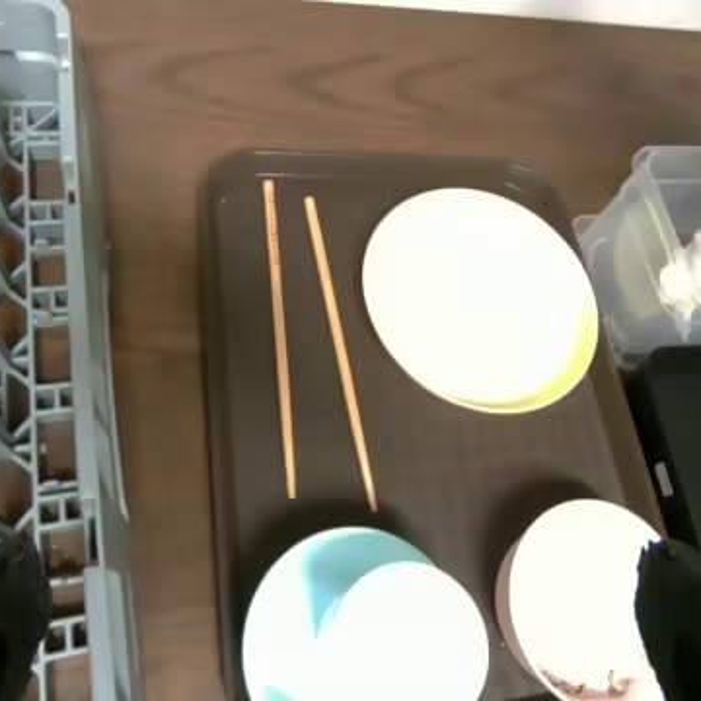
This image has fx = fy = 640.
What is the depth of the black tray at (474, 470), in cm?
46.4
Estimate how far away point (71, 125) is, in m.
0.36
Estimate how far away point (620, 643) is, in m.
0.39
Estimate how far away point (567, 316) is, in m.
0.48
